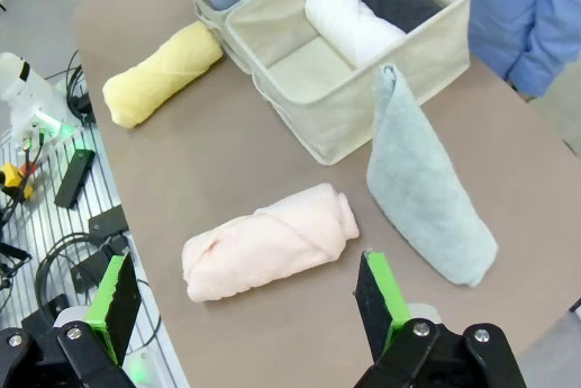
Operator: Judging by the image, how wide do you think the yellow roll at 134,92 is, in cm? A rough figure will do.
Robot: 8
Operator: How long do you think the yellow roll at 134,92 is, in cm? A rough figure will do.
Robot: 22
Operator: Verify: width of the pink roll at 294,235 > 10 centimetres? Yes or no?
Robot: No.
